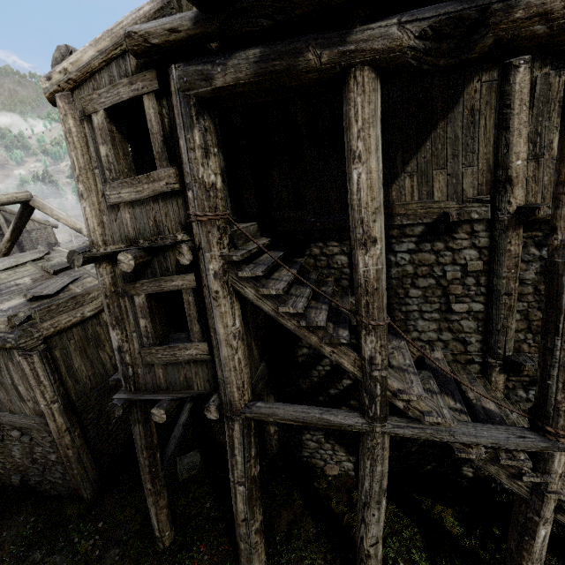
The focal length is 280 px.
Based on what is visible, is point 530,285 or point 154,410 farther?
point 530,285

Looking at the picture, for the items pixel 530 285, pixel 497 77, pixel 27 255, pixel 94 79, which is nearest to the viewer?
pixel 94 79

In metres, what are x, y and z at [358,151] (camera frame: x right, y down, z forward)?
(0.90, -1.55, 3.34)

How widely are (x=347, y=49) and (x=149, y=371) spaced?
5.75m

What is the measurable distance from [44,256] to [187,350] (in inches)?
301

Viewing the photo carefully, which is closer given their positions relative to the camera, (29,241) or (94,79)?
(94,79)

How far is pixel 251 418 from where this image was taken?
4848mm

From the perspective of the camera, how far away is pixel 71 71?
13.3 feet

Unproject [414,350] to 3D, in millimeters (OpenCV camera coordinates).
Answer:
(2772, 1437, 5934)

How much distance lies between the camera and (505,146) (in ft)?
15.6

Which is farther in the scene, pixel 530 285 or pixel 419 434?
pixel 530 285

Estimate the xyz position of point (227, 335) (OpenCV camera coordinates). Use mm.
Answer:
(-877, 849, 4492)

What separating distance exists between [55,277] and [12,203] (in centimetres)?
467

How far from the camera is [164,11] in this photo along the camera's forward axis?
11.6ft

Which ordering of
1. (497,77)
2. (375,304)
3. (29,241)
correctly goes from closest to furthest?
(375,304) → (497,77) → (29,241)

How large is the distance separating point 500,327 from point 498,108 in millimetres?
3931

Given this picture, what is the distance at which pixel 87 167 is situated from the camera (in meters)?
4.52

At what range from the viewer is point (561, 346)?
11.3 ft

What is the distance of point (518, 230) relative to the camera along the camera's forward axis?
198 inches

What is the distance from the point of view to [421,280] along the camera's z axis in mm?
5715

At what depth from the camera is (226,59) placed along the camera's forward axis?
11.1 ft

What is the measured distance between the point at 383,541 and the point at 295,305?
5.97 meters

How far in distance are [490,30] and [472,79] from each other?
2339mm
